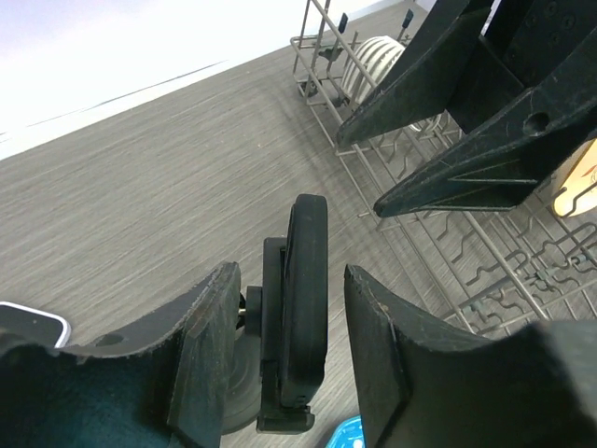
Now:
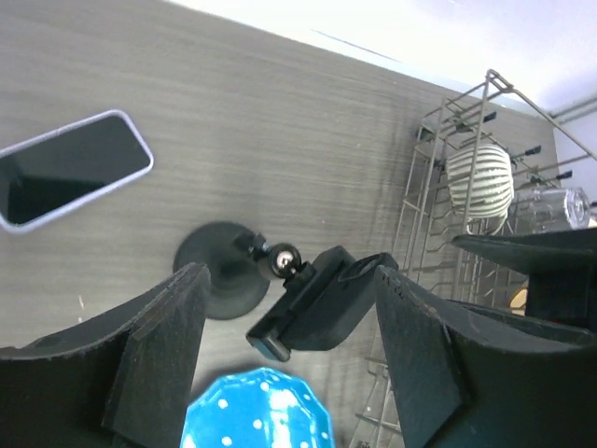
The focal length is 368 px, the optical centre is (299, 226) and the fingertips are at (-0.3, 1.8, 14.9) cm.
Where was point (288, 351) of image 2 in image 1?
[305, 414]
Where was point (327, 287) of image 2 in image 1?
[283, 296]
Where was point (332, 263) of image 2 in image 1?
[276, 262]
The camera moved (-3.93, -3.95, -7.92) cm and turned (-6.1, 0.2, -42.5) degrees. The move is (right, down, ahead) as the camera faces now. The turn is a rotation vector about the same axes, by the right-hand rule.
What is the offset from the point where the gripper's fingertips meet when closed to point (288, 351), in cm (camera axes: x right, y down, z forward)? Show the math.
Same point in image 1: (305, 414)
Lens distortion: small
Corrected for the turn = (305, 414) rotated by (6.1, -0.2, 42.5) degrees = (194, 327)
Shift in x = 194 − 288 = -94 px
Pixels from centre = 194 − 299 = -105 px
Depth = (focal length × move right − pixels from centre × move ahead) ÷ shift = (368 × (-3.93) − (-105) × (-7.92)) ÷ (-94) = (-1446.24 − 831.6) ÷ (-94) = -2277.84 ÷ (-94) = 24.2 cm
Right of the camera = (x − centre x) × depth ÷ focal length = (288 − 299) × 24.2 ÷ 368 = -0.7 cm
Down from the camera = (y − centre y) × depth ÷ focal length = (351 − 226) × 24.2 ÷ 368 = 8.2 cm
Offset = (right, down, depth) − fingertips = (-0.7, 8.2, 24.2) − (-0.3, 1.8, 14.9) = (-0.4, 6.4, 9.3) cm
Between the fingers? no
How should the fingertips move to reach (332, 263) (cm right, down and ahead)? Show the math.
Same point in image 1: (276, 262)
Lens distortion: small
Corrected for the turn = (276, 262) rotated by (6.1, -0.2, 42.5) degrees = (270, 201)
Shift in x = 270 − 332 = -62 px
Pixels from centre = 270 − 299 = -29 px
Depth = (focal length × move right − pixels from centre × move ahead) ÷ shift = (368 × (-3.93) − (-29) × (-7.92)) ÷ (-62) = (-1446.24 − 229.68) ÷ (-62) = -1675.92 ÷ (-62) = 27.0 cm
Right of the camera = (x − centre x) × depth ÷ focal length = (332 − 299) × 27.0 ÷ 368 = 2.4 cm
Down from the camera = (y − centre y) × depth ÷ focal length = (263 − 226) × 27.0 ÷ 368 = 2.7 cm
Offset = (right, down, depth) − fingertips = (2.4, 2.7, 27.0) − (-0.3, 1.8, 14.9) = (2.7, 0.9, 12.1) cm
Between the fingers? no
